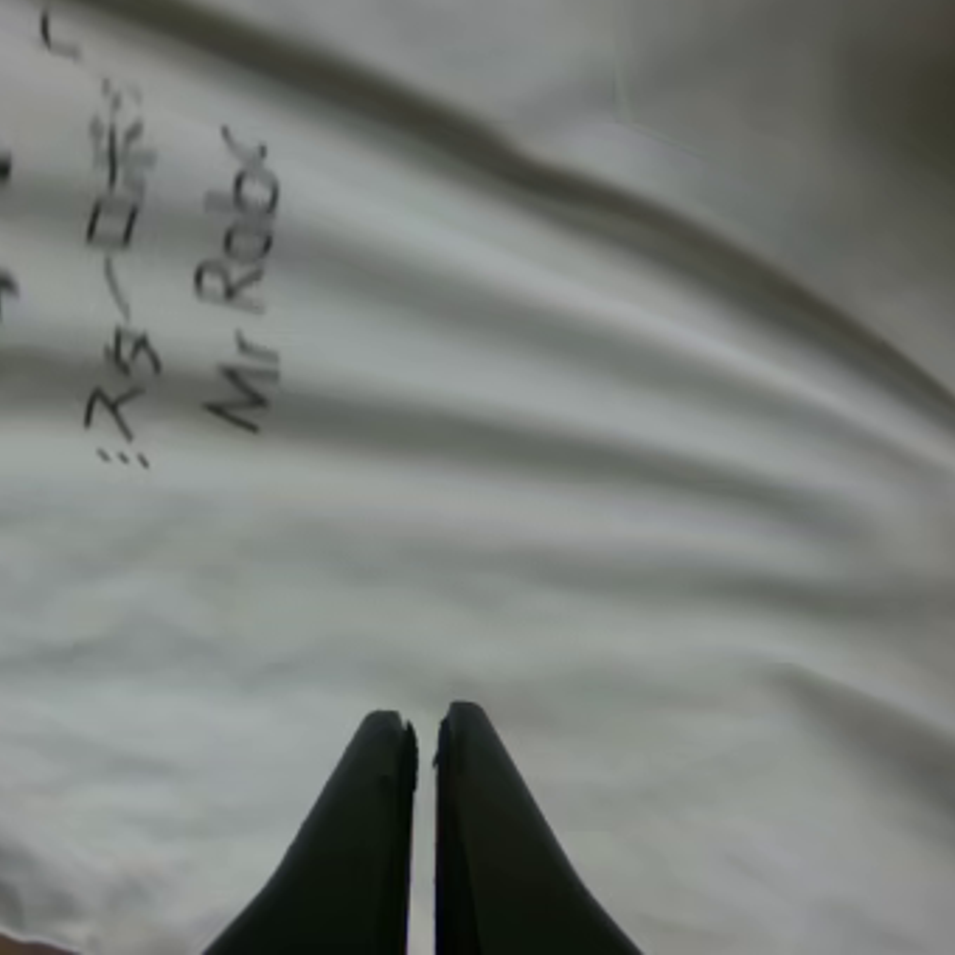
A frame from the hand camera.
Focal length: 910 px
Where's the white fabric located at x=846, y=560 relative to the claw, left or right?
right
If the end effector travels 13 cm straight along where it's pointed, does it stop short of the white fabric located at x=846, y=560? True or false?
false
